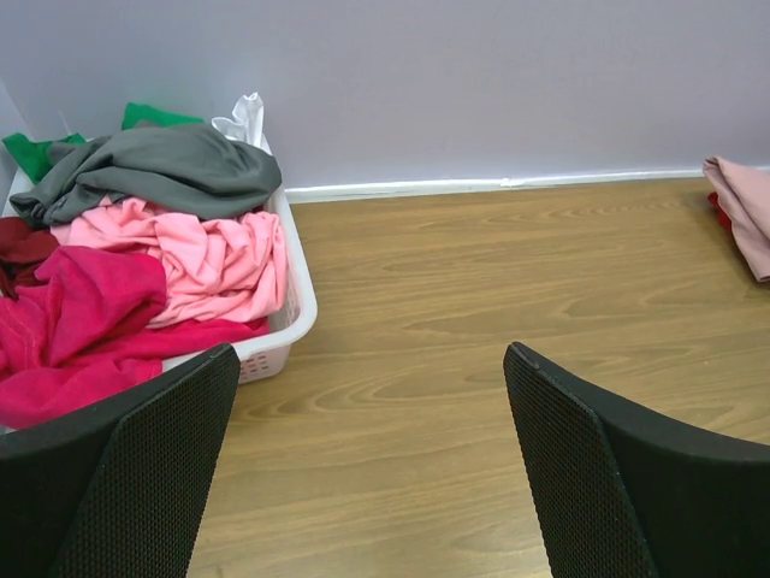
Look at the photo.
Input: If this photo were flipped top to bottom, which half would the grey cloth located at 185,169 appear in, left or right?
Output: Left
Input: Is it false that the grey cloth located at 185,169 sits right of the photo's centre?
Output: Yes
